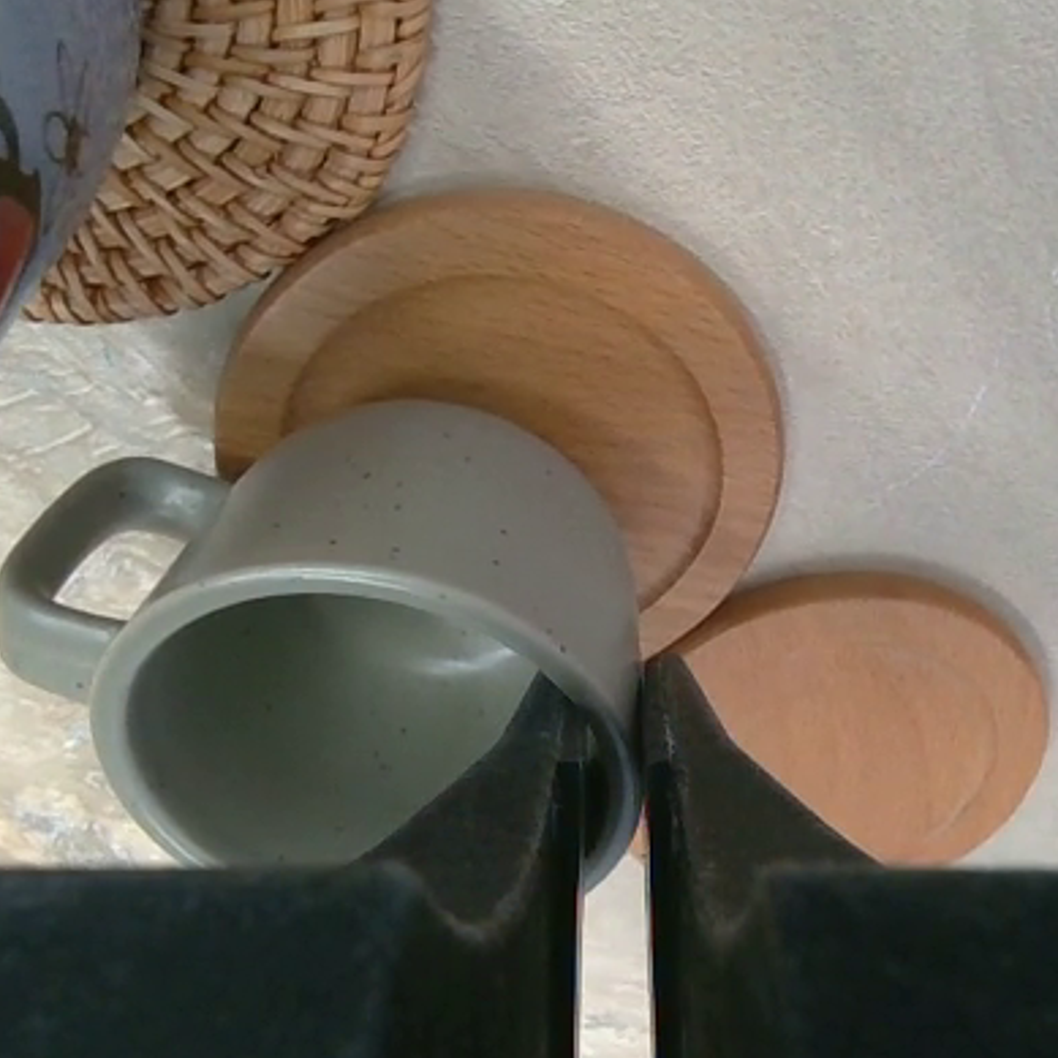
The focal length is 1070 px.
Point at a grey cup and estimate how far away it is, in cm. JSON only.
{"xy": [458, 518], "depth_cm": 12.3}
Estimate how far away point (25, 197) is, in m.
0.079
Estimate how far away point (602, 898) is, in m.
0.246
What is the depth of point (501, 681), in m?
0.170
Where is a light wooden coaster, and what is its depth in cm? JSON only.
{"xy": [537, 311], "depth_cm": 15.4}
